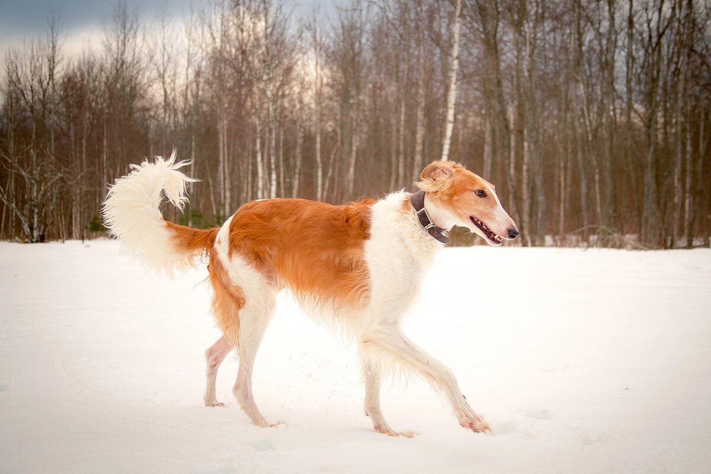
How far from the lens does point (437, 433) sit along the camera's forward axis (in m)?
2.93

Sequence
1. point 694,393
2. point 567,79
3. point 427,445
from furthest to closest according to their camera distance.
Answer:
point 567,79 → point 694,393 → point 427,445

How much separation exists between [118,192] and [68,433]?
170cm

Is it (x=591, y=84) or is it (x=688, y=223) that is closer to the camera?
(x=688, y=223)

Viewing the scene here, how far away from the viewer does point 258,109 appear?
20047 millimetres

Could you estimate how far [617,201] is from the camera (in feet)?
65.3

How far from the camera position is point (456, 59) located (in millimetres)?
13055

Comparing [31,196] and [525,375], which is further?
[31,196]

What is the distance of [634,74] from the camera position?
15.3 meters

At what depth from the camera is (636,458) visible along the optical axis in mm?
2482

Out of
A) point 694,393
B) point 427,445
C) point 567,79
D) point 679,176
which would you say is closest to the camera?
point 427,445

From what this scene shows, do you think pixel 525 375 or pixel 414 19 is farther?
pixel 414 19

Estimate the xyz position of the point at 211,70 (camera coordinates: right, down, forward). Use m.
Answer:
(-6.92, -8.03, 23.22)

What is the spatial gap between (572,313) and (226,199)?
19.0 metres

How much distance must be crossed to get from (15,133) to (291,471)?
19.5 metres

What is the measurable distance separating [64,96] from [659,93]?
73.3 feet

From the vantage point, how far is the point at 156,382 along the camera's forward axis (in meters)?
3.70

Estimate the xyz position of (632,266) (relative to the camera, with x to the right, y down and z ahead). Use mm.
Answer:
(4748, 503, 8266)

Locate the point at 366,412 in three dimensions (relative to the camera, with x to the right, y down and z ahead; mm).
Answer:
(73, 1162, 3199)

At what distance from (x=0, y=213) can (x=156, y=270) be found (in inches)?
939

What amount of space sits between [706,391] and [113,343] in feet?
16.2

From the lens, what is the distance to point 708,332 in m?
4.75

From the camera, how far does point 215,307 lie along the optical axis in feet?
11.6
